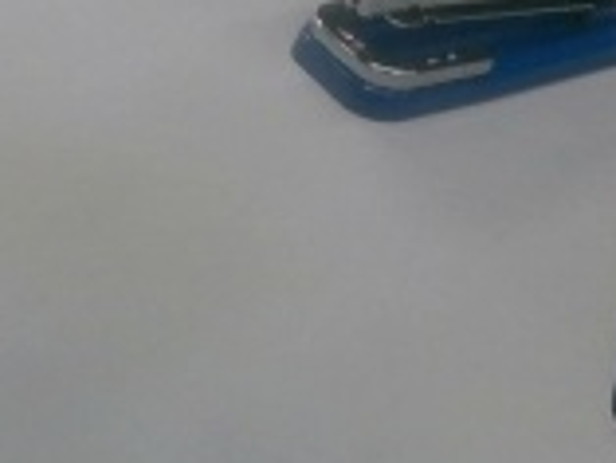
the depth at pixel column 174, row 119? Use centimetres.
The depth is 27.4 cm.
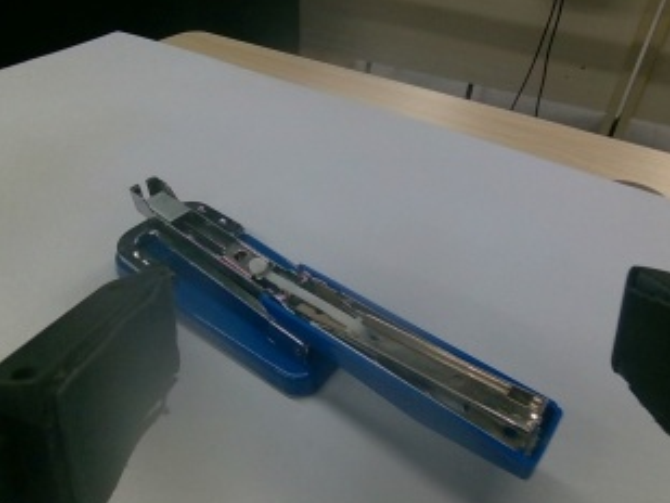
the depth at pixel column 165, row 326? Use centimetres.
The depth is 8.5 cm.
